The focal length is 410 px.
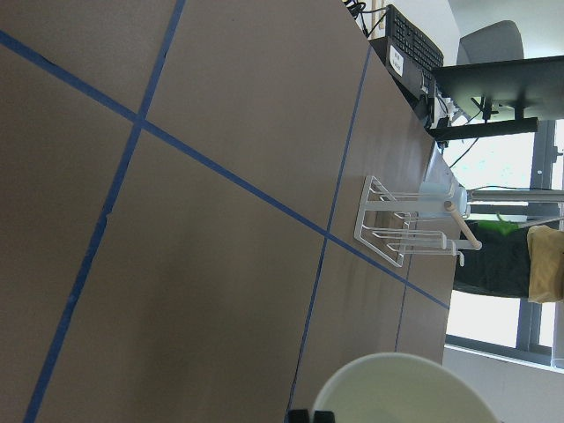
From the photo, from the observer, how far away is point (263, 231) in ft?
1.92

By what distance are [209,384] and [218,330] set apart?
0.221 ft

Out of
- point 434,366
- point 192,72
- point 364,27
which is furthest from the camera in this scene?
point 364,27

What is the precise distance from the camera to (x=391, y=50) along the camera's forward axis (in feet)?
3.23

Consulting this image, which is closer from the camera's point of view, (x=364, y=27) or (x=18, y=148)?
(x=18, y=148)

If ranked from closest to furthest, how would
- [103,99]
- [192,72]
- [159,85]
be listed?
1. [103,99]
2. [159,85]
3. [192,72]

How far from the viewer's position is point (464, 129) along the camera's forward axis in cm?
120.2

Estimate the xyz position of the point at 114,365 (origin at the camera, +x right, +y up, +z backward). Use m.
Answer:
(-0.169, -0.152, -0.412)

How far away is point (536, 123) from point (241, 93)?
3.052ft

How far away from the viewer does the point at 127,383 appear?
0.42 metres

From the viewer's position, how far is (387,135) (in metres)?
0.90

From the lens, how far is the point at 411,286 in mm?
1049

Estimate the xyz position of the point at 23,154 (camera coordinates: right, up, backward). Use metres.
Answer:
(-0.216, 0.049, -0.340)

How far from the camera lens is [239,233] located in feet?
1.79

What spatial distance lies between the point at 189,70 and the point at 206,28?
62 millimetres

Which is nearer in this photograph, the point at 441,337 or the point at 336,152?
the point at 336,152

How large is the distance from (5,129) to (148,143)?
132 mm

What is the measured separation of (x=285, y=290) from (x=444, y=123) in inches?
42.61

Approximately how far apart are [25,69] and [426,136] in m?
0.97

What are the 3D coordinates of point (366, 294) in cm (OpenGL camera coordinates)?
(17.3, -16.7, -84.6)

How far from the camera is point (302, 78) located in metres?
0.64

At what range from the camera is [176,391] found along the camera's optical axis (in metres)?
0.47

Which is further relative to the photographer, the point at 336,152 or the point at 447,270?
the point at 447,270
